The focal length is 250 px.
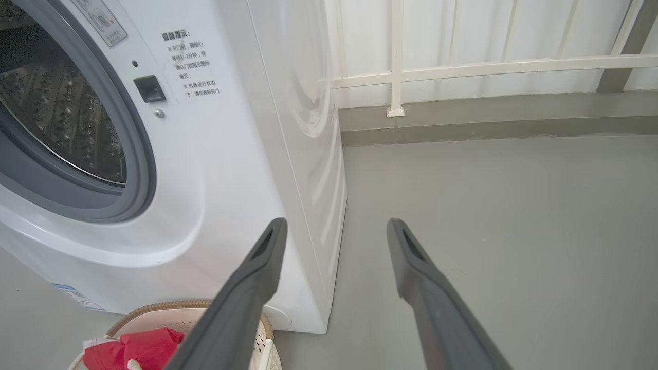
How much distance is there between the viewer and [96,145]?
1.655 feet

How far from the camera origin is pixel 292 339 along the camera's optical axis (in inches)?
19.26

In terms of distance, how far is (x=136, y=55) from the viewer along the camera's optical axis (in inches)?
8.48

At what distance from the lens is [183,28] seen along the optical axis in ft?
0.594

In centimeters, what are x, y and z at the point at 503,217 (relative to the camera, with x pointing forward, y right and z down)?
(65.8, 46.4, 9.1)

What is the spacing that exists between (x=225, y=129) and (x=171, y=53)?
0.070m

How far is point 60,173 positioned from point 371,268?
24.87 inches

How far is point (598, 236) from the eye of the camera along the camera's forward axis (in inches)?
21.94

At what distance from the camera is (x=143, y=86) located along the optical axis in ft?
0.760

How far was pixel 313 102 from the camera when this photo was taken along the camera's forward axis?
0.406m

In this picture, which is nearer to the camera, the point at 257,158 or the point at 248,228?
the point at 257,158

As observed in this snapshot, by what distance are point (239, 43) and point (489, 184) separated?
2.668 ft

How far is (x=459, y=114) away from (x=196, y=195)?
106.0 cm

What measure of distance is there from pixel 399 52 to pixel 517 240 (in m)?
0.766

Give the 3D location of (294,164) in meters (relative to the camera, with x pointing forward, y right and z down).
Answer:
(0.320, -0.045, -0.024)

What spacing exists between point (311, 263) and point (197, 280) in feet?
0.635

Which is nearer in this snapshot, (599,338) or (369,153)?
(599,338)

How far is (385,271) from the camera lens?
1.914ft

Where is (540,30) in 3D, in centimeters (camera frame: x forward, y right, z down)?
(90.2, 79.1, -57.6)

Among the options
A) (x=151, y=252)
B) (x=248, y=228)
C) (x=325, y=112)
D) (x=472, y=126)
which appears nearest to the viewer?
(x=248, y=228)

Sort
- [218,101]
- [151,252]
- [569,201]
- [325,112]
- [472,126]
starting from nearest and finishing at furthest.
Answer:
1. [218,101]
2. [151,252]
3. [325,112]
4. [569,201]
5. [472,126]

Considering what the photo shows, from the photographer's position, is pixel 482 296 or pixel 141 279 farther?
pixel 482 296

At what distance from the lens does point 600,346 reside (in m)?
0.393
